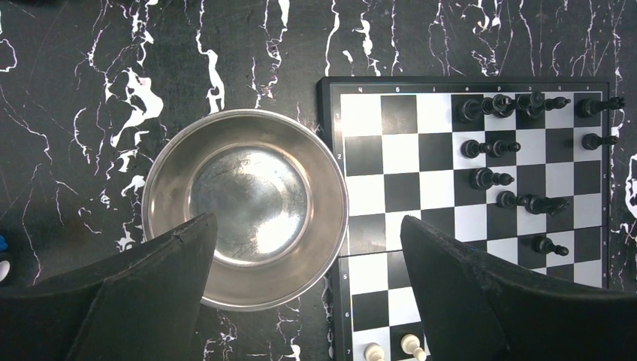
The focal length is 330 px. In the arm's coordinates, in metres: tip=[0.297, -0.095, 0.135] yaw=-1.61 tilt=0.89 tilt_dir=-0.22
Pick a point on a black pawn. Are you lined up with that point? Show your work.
Black pawn: pixel (593, 141)
Spot straight below the gripper: (279, 204)
Gap right in the picture ~ 0.284 m
Gap up in the picture ~ 0.056 m
Picture right, in the arm's axes = (cos(yaw), sin(yaw)) = (cos(-1.61), sin(-1.61)) = (-0.039, -0.999)
Picture up, in the arm's axes = (-sin(yaw), cos(yaw)) = (0.999, -0.039)
Move = gap right * picture right + gap up * picture up = 0.284 * (-0.039, -0.999) + 0.056 * (0.999, -0.039) = (0.045, -0.286) m
New position = tip + move = (0.297, -0.095) + (0.045, -0.286) = (0.342, -0.381) m
Length of the move = sqrt(0.045**2 + (-0.286)**2) = 0.290 m
Lined up (within 0.02 m)? 0.290 >= 0.02, so no
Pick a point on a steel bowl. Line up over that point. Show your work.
Steel bowl: pixel (244, 167)
Spot straight below the gripper: (279, 204)
Gap right in the picture ~ -0.028 m
Gap up in the picture ~ 0.030 m
Picture right, in the arm's axes = (cos(yaw), sin(yaw)) = (cos(-1.61), sin(-1.61)) = (-0.039, -0.999)
Picture up, in the arm's axes = (-sin(yaw), cos(yaw)) = (0.999, -0.039)
Move = gap right * picture right + gap up * picture up = -0.028 * (-0.039, -0.999) + 0.030 * (0.999, -0.039) = (0.031, 0.027) m
New position = tip + move = (0.297, -0.095) + (0.031, 0.027) = (0.328, -0.068) m
Length of the move = sqrt(0.031**2 + 0.027**2) = 0.041 m
Already lined up (within 0.02 m)? 0.041 >= 0.02, so no
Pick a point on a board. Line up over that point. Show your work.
Board: pixel (394, 131)
Spot straight below the gripper: (279, 204)
Gap right in the picture ~ 0.091 m
Gap up in the picture ~ 0.059 m
Picture right, in the arm's axes = (cos(yaw), sin(yaw)) = (cos(-1.61), sin(-1.61)) = (-0.039, -0.999)
Picture up, in the arm's axes = (-sin(yaw), cos(yaw)) = (0.999, -0.039)
Move = gap right * picture right + gap up * picture up = 0.091 * (-0.039, -0.999) + 0.059 * (0.999, -0.039) = (0.055, -0.093) m
New position = tip + move = (0.297, -0.095) + (0.055, -0.093) = (0.352, -0.188) m
Length of the move = sqrt(0.055**2 + (-0.093)**2) = 0.108 m
Already lined up (within 0.02 m)? 0.108 >= 0.02, so no
